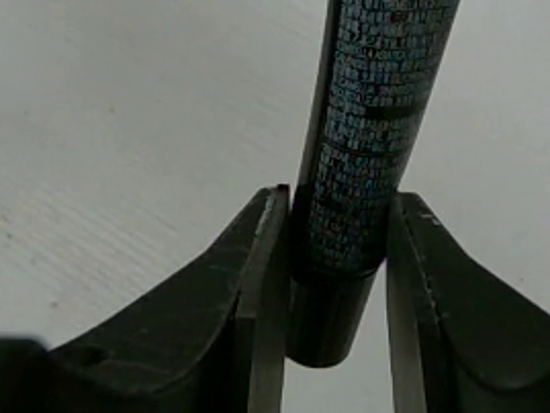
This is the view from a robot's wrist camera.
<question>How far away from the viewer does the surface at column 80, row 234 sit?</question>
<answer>0.353m.</answer>
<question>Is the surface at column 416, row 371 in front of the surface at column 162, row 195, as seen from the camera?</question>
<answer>Yes.</answer>
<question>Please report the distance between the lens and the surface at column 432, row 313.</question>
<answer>0.088m.</answer>
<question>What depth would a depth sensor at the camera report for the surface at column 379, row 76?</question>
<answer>0.118m.</answer>
